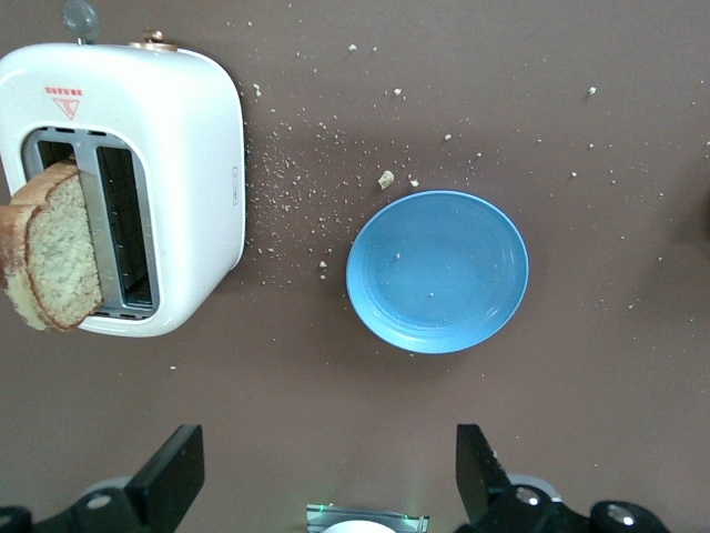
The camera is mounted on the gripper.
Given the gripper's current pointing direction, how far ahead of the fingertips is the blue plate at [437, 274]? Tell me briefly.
Approximately 33 cm.

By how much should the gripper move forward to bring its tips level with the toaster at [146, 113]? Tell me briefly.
Around 13 cm to go.

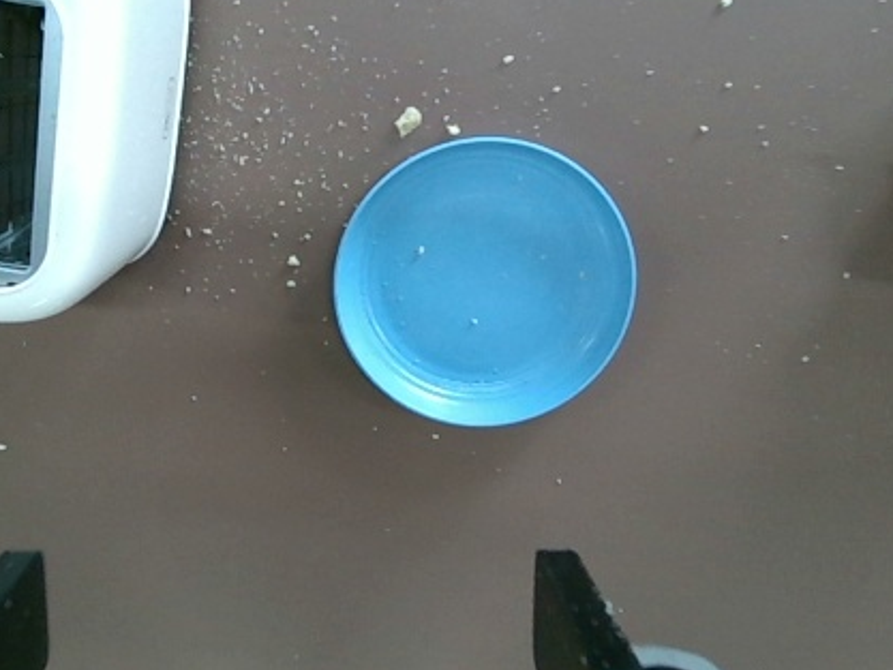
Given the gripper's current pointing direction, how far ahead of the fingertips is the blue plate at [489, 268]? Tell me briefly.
Approximately 40 cm.

